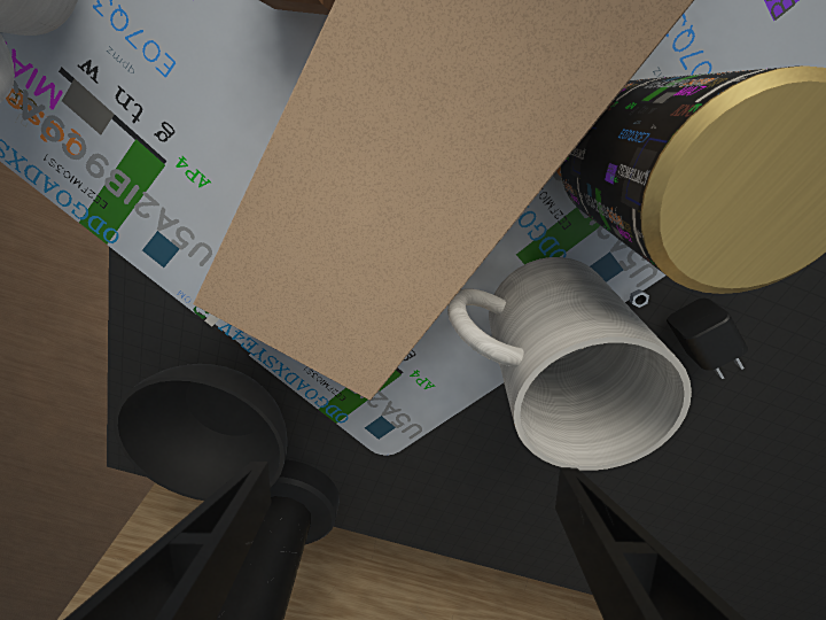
Where does the nut at (641, 301) sit laterally compared with the fingertips, in inches?
Right: 5.8 in.
Where does the mug at (586, 385) sit laterally compared with the fingertips, in inches?
Right: 4.3 in.
Where does the surface at (599, 249) sit laterally compared with the fingertips, in inches?
Right: 4.5 in.
Where does the can at (711, 175) sit laterally compared with the fingertips, in inches?
Right: 3.8 in.
Where does the plug at (708, 334) sit laterally compared with the fingertips, in inches?
Right: 7.0 in.
Where does the surface at (508, 359) sit laterally compared with the fingertips, in inches?
Right: 1.8 in.
By how much, and which way, is the surface at (565, 221) off to the side of the gripper, in inches?
Right: 3.6 in.
What vertical jog, in the gripper's own frame, puts the fingertips in line with the box at (413, 165), in inches?
Up: 3.4 in.
